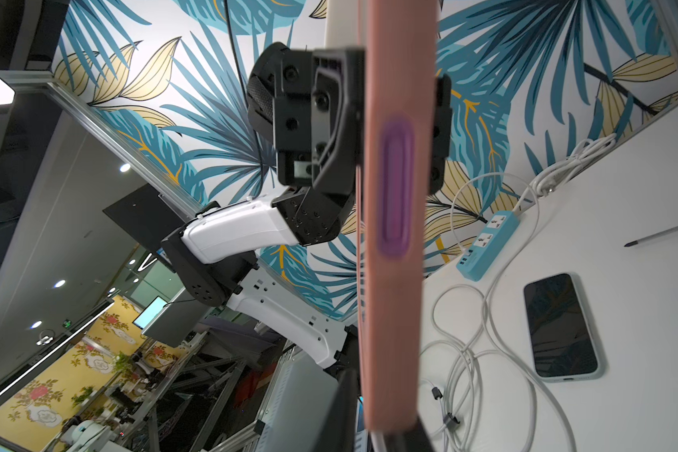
With respect to the gripper tips, the lateral displacement of the phone seen at 566,359 is 0.246 meters right.
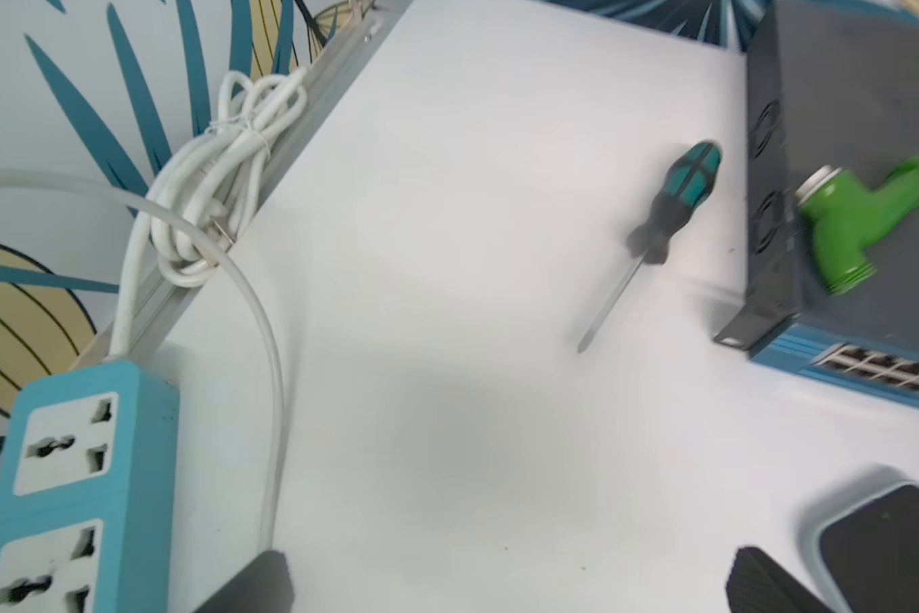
With respect to the gripper tips, the lateral displacement of the green fitting seen at 849,216 is 0.169 meters right.
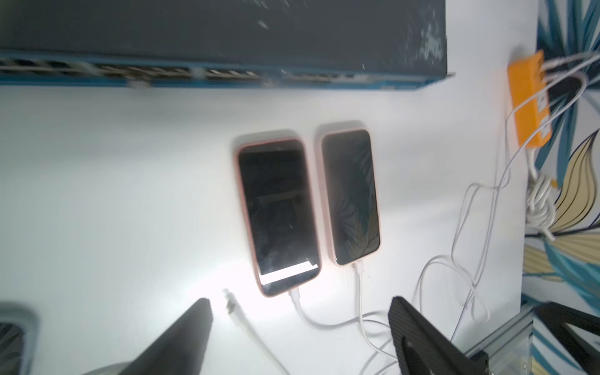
With respect to the gripper tips, the lateral displacement of the phone seen at 272,163 is 0.028 meters left.
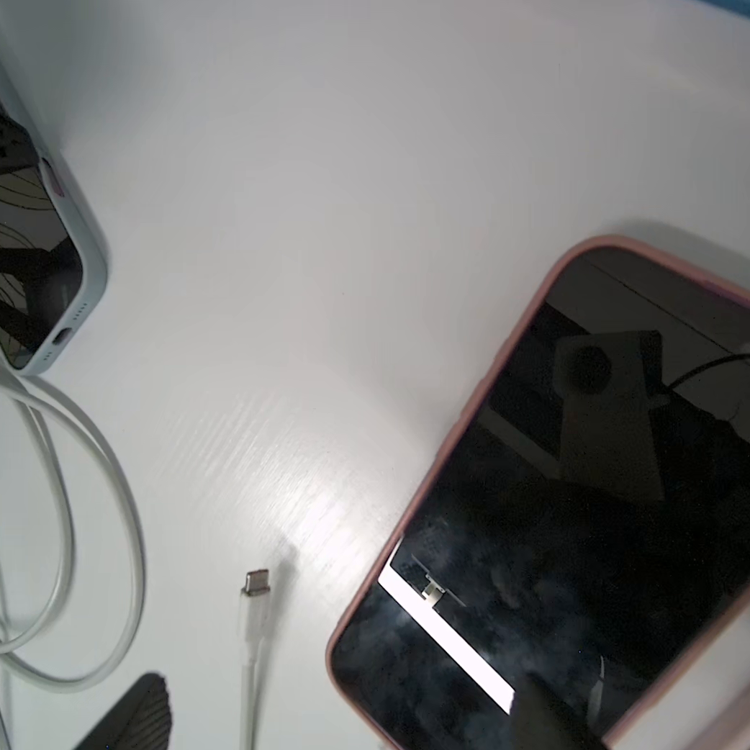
With respect to the gripper tips, the lateral displacement of the phone seen at 671,423 is 0.077 meters right.
